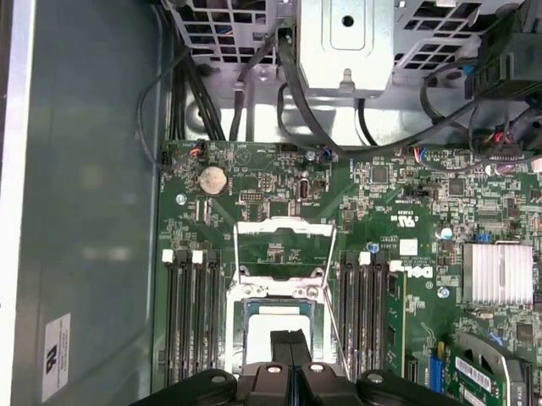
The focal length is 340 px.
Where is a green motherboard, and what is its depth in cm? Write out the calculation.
Pixel: (352, 251)
Edges: (346, 368), (356, 160)
Apparent size = sqrt((356 - 346)**2 + (368 - 160)**2) = 208 px
True size ~ 15.2 cm
Depth = focal length * true size / apparent size = 340 * 15.2 / 208 = 24.8 cm
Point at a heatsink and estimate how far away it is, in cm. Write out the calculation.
Pixel: (497, 271)
Edges: (463, 274), (532, 274)
Apparent size = 532 - 463 = 69 px
True size ~ 4.8 cm
Depth = focal length * true size / apparent size = 340 * 4.8 / 69 = 23.7 cm
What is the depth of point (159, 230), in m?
0.246
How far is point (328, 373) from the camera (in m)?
0.109
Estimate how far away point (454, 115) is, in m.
0.232
